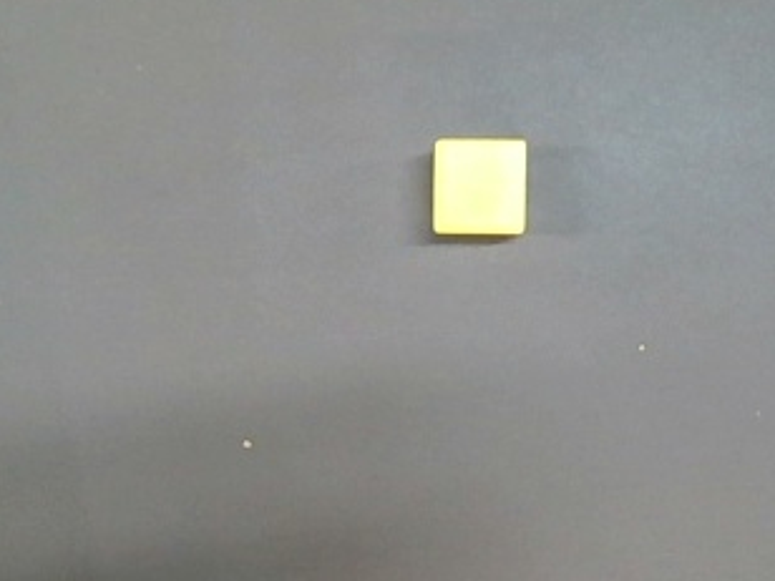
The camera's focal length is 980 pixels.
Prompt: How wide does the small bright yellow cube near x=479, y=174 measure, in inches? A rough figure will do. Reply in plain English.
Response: The width across the small bright yellow cube near x=479, y=174 works out to 2 inches.

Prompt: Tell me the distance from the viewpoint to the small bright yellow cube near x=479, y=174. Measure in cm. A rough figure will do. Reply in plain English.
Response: The small bright yellow cube near x=479, y=174 is at a depth of 52 centimetres.

